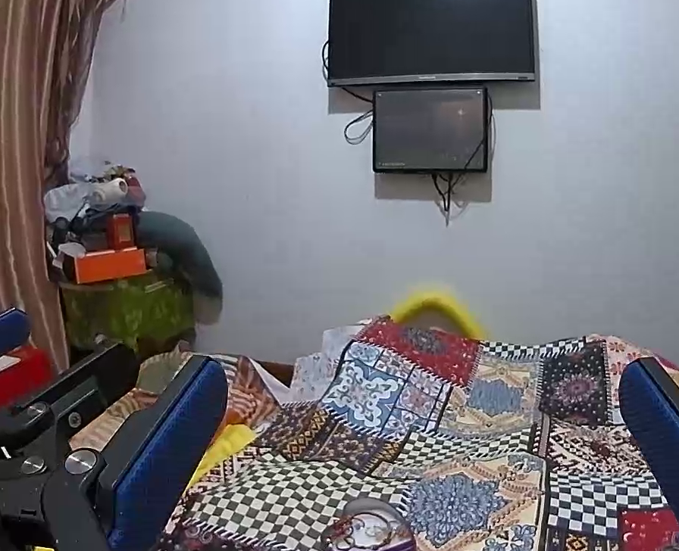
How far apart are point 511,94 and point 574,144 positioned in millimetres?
276

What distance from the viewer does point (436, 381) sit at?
2.878 ft

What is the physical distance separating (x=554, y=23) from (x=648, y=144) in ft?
1.76

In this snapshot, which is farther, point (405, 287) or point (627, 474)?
point (405, 287)

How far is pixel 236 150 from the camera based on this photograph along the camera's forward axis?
181.0cm

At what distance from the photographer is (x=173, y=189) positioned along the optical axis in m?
1.95

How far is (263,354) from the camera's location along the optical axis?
6.452ft

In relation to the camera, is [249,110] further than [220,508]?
Yes

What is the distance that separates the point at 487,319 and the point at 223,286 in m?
1.09

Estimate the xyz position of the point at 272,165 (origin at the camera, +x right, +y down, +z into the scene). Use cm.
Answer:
(-26.7, -42.0, 177.1)

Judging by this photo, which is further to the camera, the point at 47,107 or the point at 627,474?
the point at 47,107

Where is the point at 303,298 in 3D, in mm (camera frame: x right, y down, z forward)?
(-143, 91, 1844)

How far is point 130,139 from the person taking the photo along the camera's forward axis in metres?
1.99

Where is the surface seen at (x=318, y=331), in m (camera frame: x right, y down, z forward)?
(-0.085, 0.223, 1.852)

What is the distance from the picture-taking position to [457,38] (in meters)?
1.38

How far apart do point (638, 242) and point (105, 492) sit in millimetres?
1681

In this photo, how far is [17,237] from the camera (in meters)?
1.58

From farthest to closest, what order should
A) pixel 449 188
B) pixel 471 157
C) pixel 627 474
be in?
pixel 449 188, pixel 471 157, pixel 627 474

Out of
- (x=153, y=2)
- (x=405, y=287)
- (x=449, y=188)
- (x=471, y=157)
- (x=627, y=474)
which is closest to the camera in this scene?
(x=627, y=474)

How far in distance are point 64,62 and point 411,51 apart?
164.0cm

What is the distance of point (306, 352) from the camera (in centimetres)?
189.2

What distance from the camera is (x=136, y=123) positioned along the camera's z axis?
6.452ft

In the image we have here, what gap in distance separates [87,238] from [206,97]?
756mm
